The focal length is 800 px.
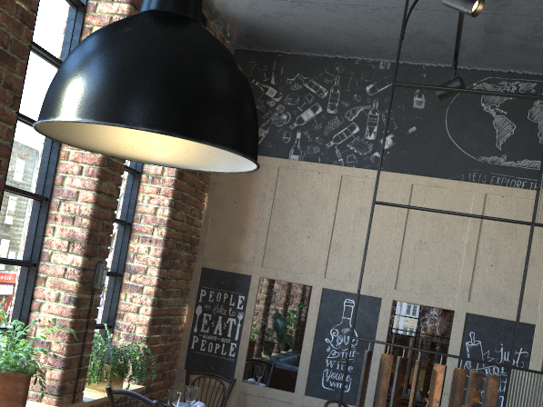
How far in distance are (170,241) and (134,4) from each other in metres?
1.71

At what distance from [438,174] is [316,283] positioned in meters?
1.13

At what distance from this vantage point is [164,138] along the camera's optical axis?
2093 millimetres

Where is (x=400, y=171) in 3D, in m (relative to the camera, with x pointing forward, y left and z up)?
(5.76, -0.89, 0.22)

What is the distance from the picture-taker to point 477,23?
491 cm

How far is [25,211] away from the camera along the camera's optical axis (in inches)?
152

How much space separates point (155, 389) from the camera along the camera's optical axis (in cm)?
540

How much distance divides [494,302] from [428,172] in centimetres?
98

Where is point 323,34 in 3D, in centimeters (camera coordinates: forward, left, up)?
(552, -34, 113)

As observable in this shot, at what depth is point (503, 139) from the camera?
18.6 ft

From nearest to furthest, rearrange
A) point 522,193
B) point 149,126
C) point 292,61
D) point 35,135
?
point 149,126, point 35,135, point 522,193, point 292,61

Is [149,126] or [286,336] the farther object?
[286,336]

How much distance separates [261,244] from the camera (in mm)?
5844

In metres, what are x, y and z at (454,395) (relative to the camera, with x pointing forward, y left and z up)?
(3.81, -0.84, -0.89)

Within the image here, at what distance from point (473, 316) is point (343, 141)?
1.50 metres

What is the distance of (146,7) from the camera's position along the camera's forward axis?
5.96ft

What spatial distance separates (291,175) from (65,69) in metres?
4.22

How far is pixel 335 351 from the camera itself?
5659 millimetres

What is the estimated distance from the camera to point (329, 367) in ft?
18.5

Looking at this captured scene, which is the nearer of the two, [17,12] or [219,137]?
[219,137]

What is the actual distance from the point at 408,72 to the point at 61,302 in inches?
123

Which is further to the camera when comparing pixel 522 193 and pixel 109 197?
pixel 522 193

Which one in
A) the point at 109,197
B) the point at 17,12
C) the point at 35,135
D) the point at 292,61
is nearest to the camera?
the point at 17,12
